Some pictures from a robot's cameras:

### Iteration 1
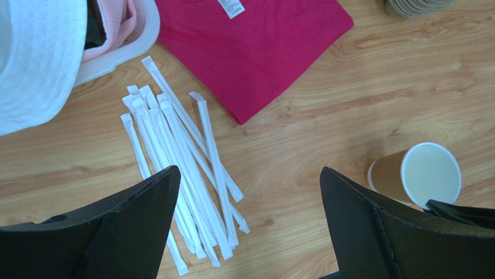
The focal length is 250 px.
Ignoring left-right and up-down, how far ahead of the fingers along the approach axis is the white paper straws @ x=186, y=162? 12.0 cm

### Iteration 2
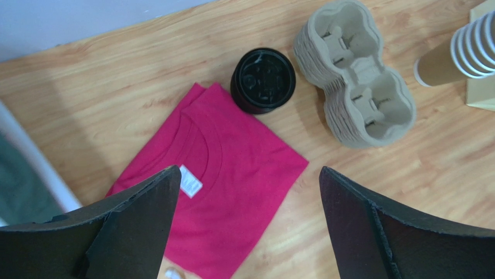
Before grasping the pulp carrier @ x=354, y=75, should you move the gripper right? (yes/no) yes

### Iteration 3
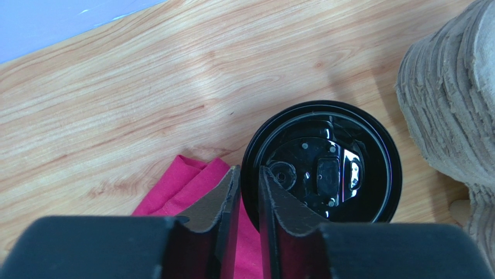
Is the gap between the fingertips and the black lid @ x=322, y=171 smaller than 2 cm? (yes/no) no

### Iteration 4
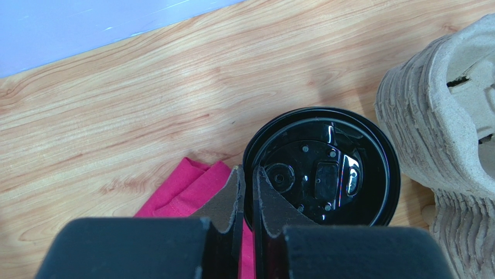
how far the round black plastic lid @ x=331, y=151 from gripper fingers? 5.0 cm
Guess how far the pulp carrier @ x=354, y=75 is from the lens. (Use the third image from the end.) 35.3 cm
